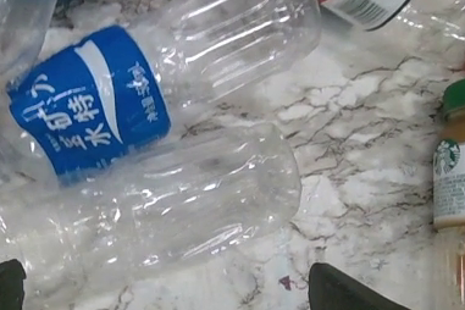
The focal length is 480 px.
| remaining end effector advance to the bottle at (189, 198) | 10.9 centimeters |
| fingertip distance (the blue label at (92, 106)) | 11.3 centimeters |
